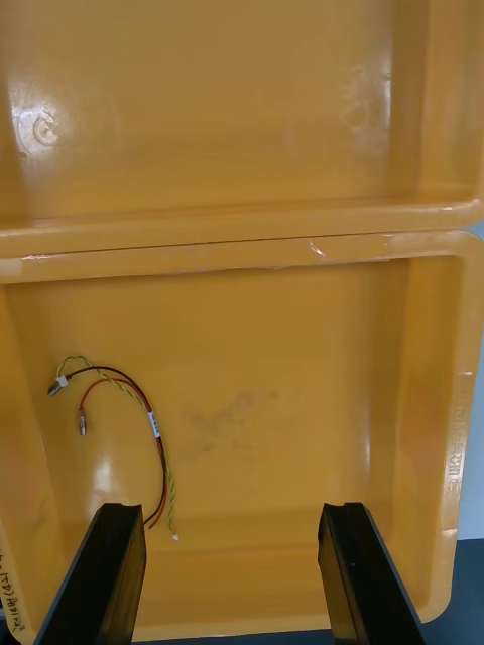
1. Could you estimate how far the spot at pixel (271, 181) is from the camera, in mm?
Looks like 278 millimetres.
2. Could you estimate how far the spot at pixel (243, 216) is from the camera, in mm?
Looks like 224 millimetres.
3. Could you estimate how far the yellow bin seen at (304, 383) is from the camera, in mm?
Looks like 323 millimetres.
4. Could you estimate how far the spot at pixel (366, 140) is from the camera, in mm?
Looks like 273 millimetres.
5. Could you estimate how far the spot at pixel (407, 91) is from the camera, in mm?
Looks like 265 millimetres.
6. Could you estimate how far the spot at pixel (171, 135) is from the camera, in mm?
Looks like 268 millimetres.
